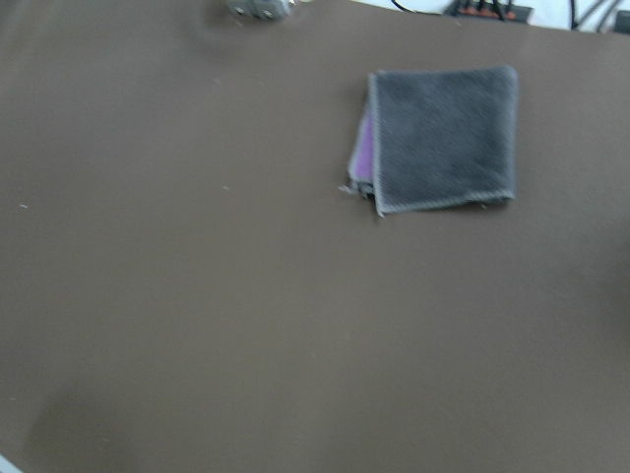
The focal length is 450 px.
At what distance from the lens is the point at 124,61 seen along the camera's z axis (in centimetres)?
50.8

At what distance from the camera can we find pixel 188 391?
1.206 feet

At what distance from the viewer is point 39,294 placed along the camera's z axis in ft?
1.424

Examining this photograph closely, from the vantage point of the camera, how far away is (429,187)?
36.6cm

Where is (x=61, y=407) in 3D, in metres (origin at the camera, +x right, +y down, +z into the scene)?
(-0.219, 0.148, 0.390)

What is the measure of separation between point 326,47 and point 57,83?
31.9cm

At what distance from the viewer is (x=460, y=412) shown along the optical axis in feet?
1.035

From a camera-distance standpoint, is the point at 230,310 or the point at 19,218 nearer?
the point at 230,310

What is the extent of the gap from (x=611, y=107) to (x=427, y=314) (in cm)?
21.9

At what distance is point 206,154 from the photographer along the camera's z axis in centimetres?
44.0

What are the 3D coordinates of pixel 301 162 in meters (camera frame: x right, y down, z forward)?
(-0.013, -0.066, 0.411)

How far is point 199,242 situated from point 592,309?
12.40 inches

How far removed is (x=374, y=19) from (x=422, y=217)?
8.29 inches

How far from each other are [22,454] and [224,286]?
224mm

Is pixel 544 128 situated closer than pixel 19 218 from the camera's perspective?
Yes

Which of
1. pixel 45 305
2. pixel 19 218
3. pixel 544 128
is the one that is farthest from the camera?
pixel 19 218

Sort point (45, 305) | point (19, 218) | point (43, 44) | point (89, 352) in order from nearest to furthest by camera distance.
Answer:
1. point (89, 352)
2. point (45, 305)
3. point (19, 218)
4. point (43, 44)

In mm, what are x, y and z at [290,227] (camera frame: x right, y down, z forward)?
(-22, -7, 393)

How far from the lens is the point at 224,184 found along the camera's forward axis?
1.388ft

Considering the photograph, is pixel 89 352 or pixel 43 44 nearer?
pixel 89 352

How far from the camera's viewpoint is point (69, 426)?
38.3cm

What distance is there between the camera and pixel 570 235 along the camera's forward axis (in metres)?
0.335

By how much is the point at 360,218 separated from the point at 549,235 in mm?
143
